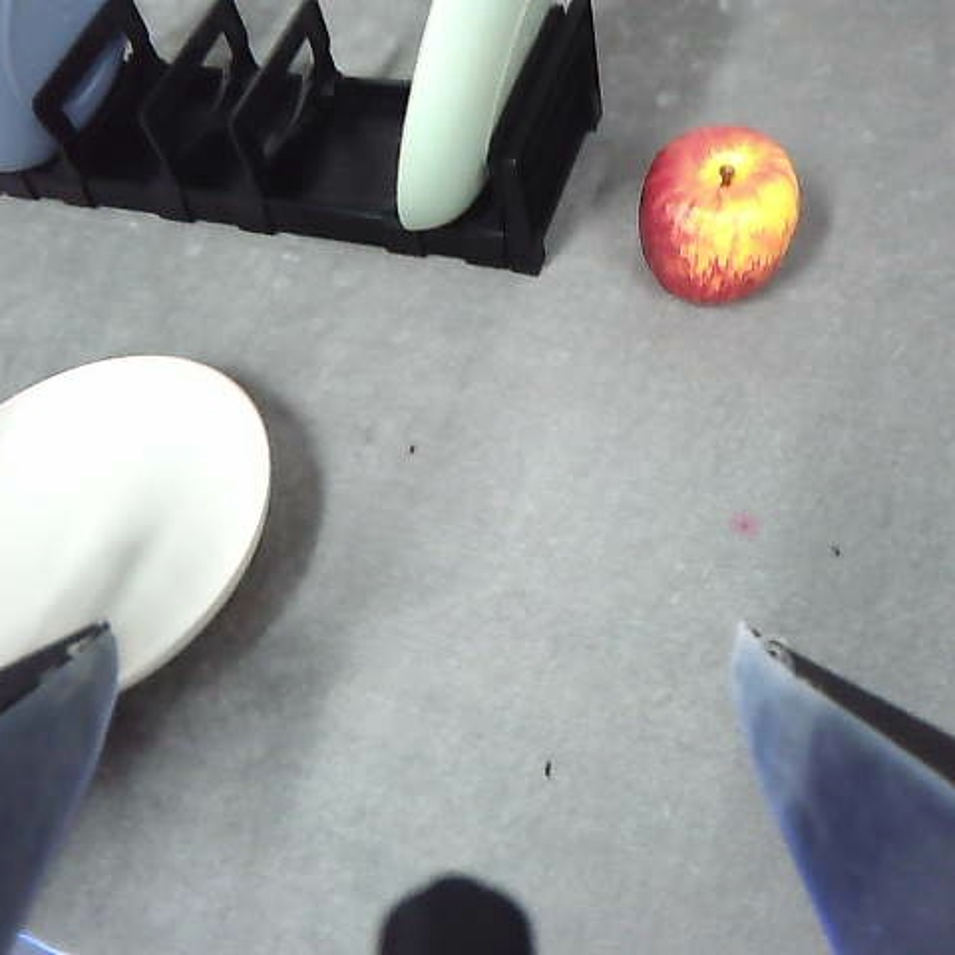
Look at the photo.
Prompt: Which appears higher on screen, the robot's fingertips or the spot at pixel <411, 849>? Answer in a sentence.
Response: The robot's fingertips are higher in the 2D image.

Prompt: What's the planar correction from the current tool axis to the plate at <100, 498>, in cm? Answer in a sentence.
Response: In gripper coordinates, pointing the fingers straight at the plate at <100, 498> calls for a shift of 17.6 cm left and 10.6 cm down.

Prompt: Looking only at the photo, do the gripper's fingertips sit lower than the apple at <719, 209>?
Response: Yes.

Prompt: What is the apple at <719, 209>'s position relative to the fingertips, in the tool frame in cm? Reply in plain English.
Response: To get to the apple at <719, 209>: 11.8 cm right, 3.9 cm up and 28.6 cm forward.

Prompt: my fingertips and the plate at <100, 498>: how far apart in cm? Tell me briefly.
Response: Something like 37.2 cm.

